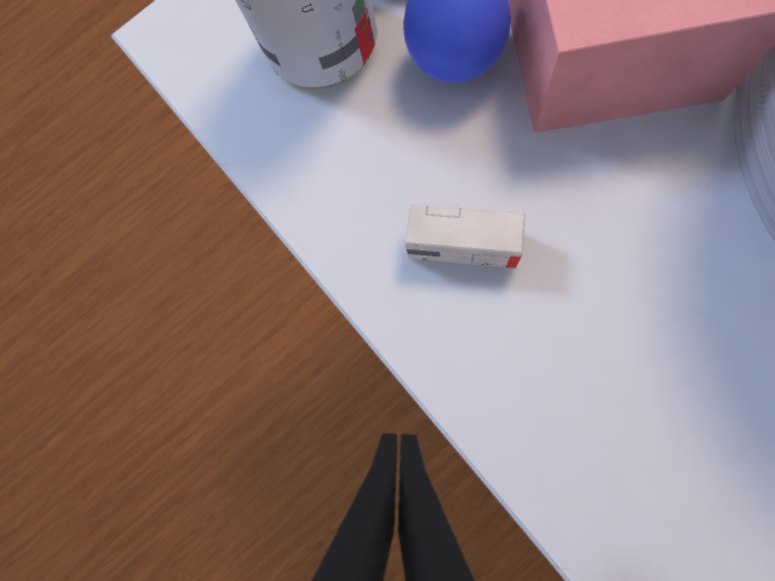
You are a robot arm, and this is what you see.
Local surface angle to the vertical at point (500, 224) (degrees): 90
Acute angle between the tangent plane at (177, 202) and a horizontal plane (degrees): 0
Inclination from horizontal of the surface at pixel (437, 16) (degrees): 37
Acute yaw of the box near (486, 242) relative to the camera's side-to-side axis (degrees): 8
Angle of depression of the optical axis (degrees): 75
